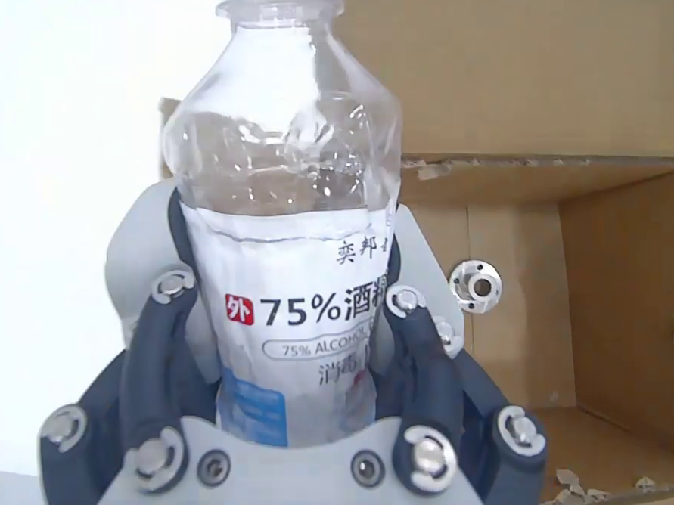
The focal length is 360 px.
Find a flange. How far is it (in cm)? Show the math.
Pixel: (477, 287)
Endpoints: (463, 261), (489, 310)
Span in pixels = √((489 - 463)² + (310 - 261)²) = 55 px
Real span ≈ 5.9 cm
Depth = focal length · real span / span in pixels = 360 · 5.9 / 55 = 38.6 cm
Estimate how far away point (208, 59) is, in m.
0.421
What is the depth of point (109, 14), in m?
0.424
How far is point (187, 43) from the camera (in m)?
0.422
